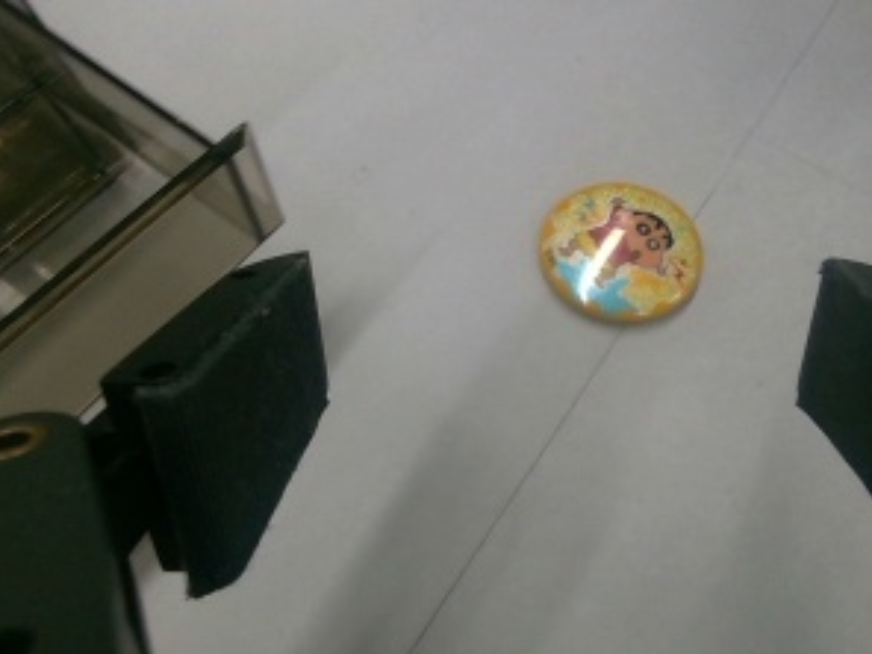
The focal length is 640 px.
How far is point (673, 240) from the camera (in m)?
0.173
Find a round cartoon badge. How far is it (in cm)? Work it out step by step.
Location: (620, 243)
Opposite edges: (540, 253), (699, 253)
Size in pixels = 699 − 540 = 159 px
Actual size ≈ 4.3 cm
Distance from the camera = focal length × actual size / size in pixels = 640 × 4.3 / 159 = 17.3 cm
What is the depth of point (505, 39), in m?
0.211
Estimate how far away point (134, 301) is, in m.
0.110
